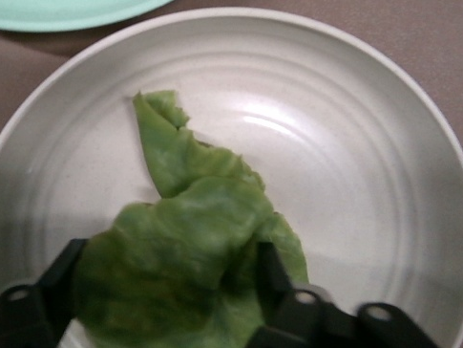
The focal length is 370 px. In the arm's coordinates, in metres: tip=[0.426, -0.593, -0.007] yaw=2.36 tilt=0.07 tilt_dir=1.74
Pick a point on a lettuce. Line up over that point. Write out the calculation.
Lettuce: at (193, 267)
Where the gripper would land: (172, 266)
Error right in the picture ≈ 0.008 m
Error up in the picture ≈ 0.015 m
Picture right, in the arm's axes = (cos(yaw), sin(yaw)) = (cos(2.36), sin(2.36)) = (-0.710, 0.704)
Picture up, in the arm's axes = (-sin(yaw), cos(yaw)) = (-0.704, -0.710)
Move = error right × picture right + error up × picture up = 0.008 × (-0.710, 0.704) + 0.015 × (-0.704, -0.710) = (-0.016, -0.005) m
Goal = tip + move = (0.426, -0.593) + (-0.016, -0.005) = (0.410, -0.598) m
Distance to move = √((-0.016)² + (-0.005)²) = 0.017 m
Lined up already (within 0.02 m)? 0.017 < 0.02, so yes
